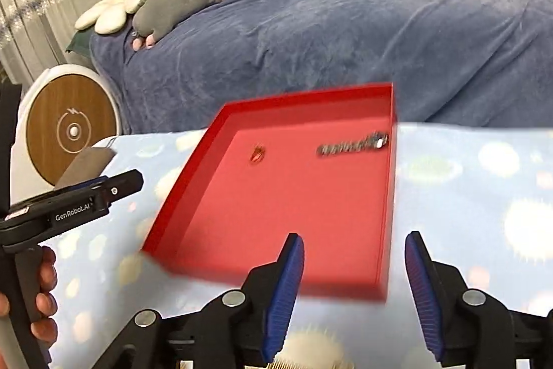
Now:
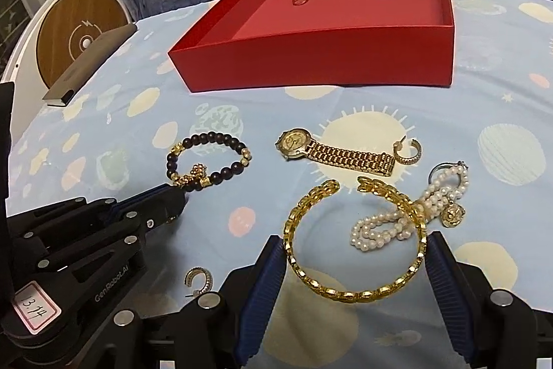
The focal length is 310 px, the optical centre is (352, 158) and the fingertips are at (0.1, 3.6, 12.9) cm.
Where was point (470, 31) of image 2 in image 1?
[417, 218]
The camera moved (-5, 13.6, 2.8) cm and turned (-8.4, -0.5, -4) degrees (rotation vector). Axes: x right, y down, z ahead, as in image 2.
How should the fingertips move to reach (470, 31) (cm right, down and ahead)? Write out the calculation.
Match in image 1: (417, 218)
Lens distortion: too large to triangulate
Depth by eye ≈ 26.1 cm
Right of the camera ≈ 11.2 cm
Down from the camera ≈ -12.1 cm
Offset = (right, down, depth) - fingertips = (11.2, -12.1, 26.1) - (0.1, 3.6, 12.9) = (11.1, -15.7, 13.2) cm
Is that point where the fingertips would close? no
